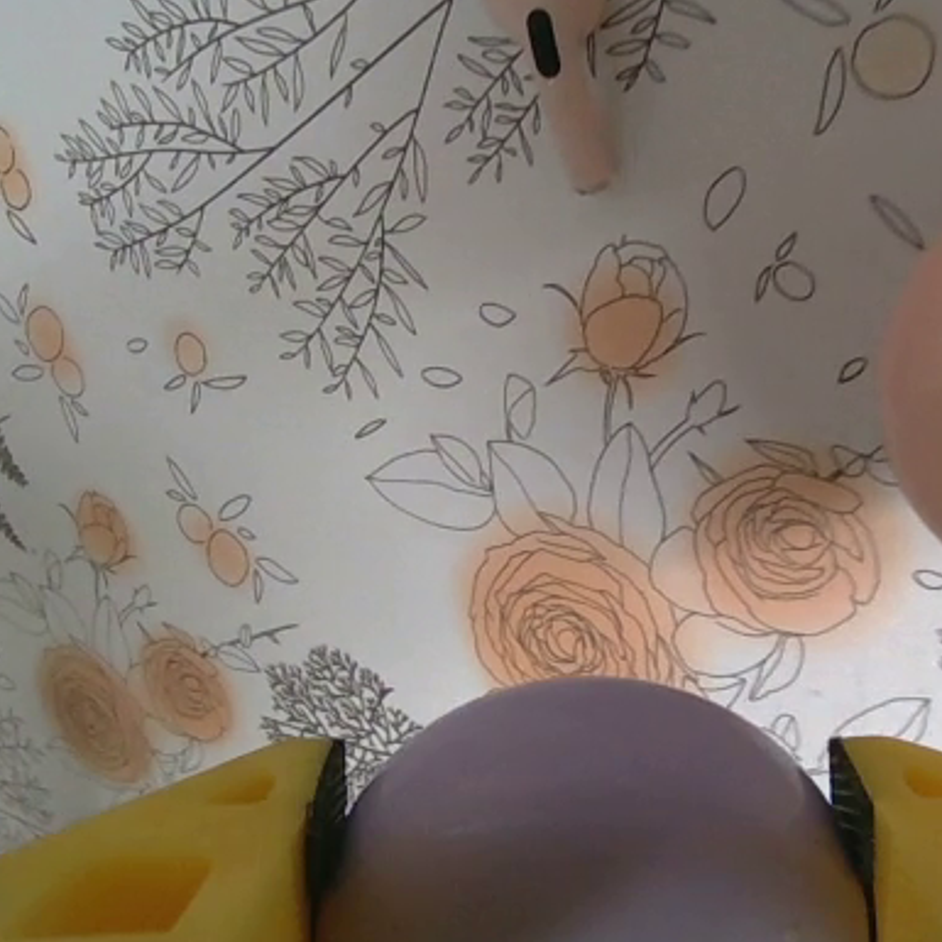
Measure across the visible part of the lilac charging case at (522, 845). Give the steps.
Real size: about 4.2 cm
Opposite edges: (341, 845), (835, 845)
Size in pixels = 835 - 341 = 494 px
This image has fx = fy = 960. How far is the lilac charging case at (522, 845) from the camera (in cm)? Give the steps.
Distance from the camera = focal length * real size / size in pixels = 960 * 4.2 / 494 = 8.2 cm
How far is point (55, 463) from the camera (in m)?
0.210
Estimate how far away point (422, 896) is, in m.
0.077
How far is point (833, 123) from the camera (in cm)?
11.4
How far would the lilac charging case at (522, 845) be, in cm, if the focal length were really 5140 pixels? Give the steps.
Distance from the camera = focal length * real size / size in pixels = 5140 * 4.2 / 494 = 43.7 cm
